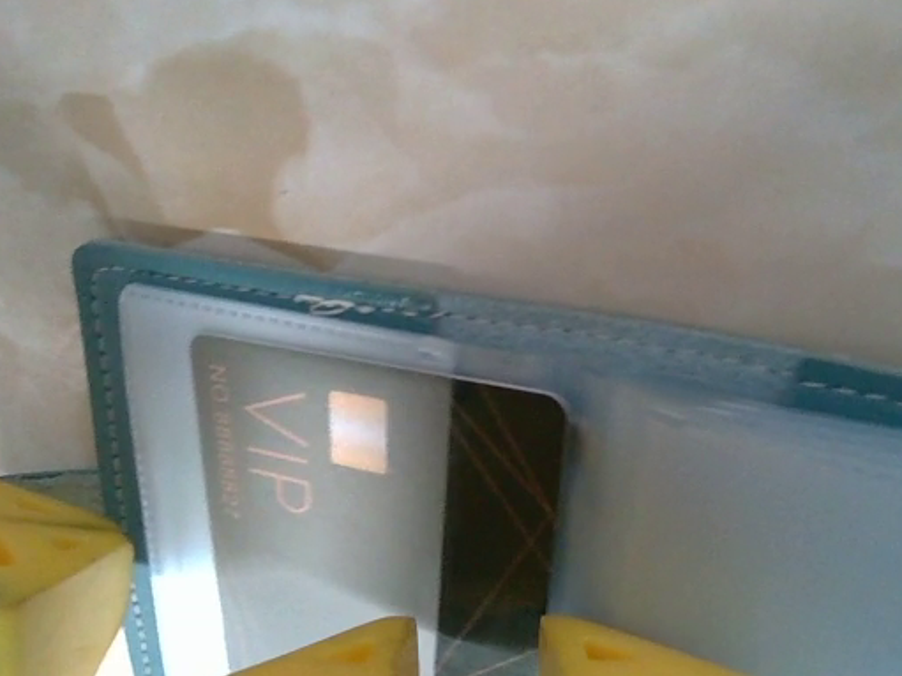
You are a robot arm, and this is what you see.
(1) what's the forward distance to the dark credit card seen at (502, 486) from the fingertips along the gripper's axis
Tell me briefly.
Solution: 0.5 cm in the pointing direction.
(2) My fingers vs the dark credit card seen at (502, 486): how far apart, left to right? Tell me briefly.
Solution: Maybe 0.3 cm to the right.
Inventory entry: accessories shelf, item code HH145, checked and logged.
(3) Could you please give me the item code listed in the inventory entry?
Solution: HH145
(4) Self-check: in my camera frame, up or down to aim at the dark credit card seen at (502, 486)? Tell me briefly.
Solution: I'd say up.
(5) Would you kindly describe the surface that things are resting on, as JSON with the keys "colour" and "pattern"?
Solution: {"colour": "beige and cream", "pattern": "marbled"}
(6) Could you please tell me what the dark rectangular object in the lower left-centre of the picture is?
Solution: A VIP card
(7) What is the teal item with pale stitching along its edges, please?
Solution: A card holder or wallet
